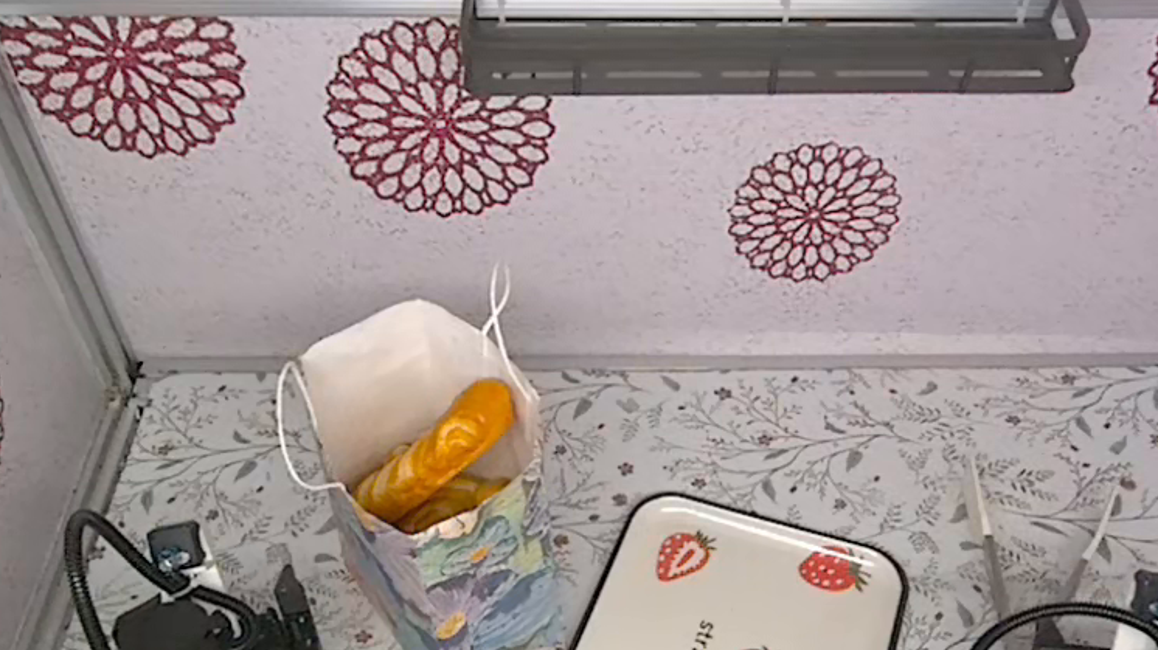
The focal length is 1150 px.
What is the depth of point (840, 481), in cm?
114.4
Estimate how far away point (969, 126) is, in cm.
107.2
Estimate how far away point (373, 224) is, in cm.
114.7
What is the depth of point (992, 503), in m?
1.125
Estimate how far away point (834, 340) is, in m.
1.280
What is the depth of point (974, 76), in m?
0.894
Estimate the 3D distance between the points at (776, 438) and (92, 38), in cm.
72.7
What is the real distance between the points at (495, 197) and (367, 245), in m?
0.145
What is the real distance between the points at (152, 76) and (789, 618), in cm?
74.2
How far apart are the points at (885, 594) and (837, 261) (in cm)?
36.4
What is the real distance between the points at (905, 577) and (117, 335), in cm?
85.2
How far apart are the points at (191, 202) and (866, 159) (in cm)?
65.4
